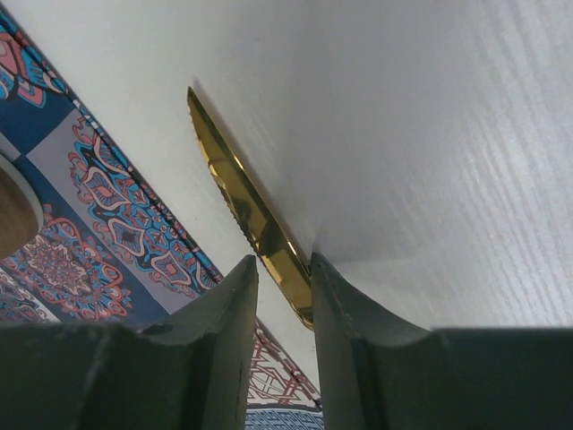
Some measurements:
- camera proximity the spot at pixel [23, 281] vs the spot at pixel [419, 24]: The spot at pixel [419, 24]
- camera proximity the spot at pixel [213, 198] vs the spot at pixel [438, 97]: The spot at pixel [438, 97]
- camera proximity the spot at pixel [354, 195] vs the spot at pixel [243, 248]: The spot at pixel [354, 195]
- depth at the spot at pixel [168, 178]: 149 mm
